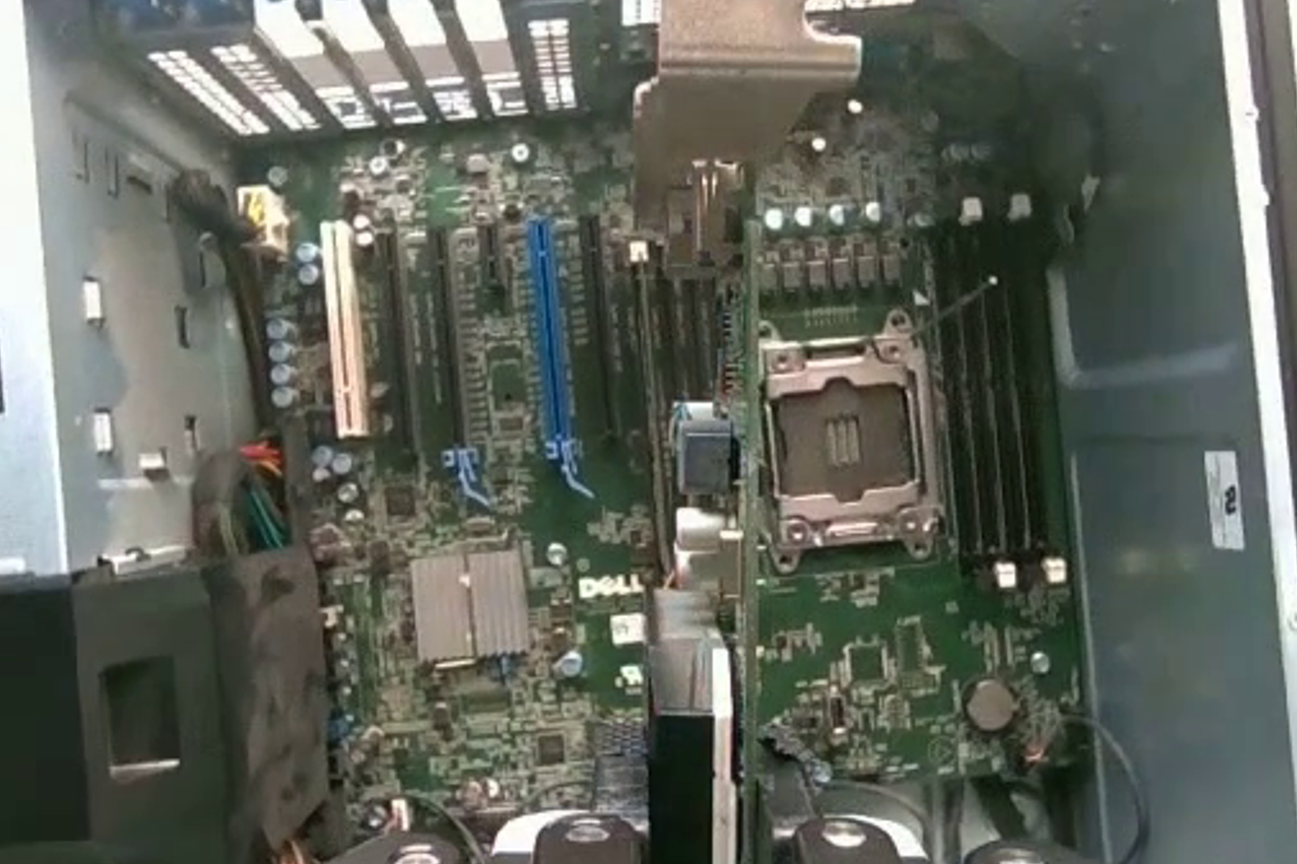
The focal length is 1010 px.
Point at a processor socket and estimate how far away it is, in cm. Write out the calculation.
Location: (847, 403)
Edge pixels: (839, 340), (860, 544)
Apparent span = sqrt((860 - 839)^2 + (544 - 340)^2) = 205 px
Actual span: about 8.4 cm
Depth = focal length * actual span / apparent span = 1010 * 8.4 / 205 = 41.4 cm
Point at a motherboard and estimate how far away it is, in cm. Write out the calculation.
Location: (562, 419)
Edge pixels: (310, 500), (1052, 405)
Apparent span = sqrt((1052 - 310)^2 + (500 - 405)^2) = 748 px
Actual span: about 30.8 cm
Depth = focal length * actual span / apparent span = 1010 * 30.8 / 748 = 41.6 cm
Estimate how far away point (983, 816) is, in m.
0.43
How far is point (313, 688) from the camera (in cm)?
37.2
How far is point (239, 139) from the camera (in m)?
0.40
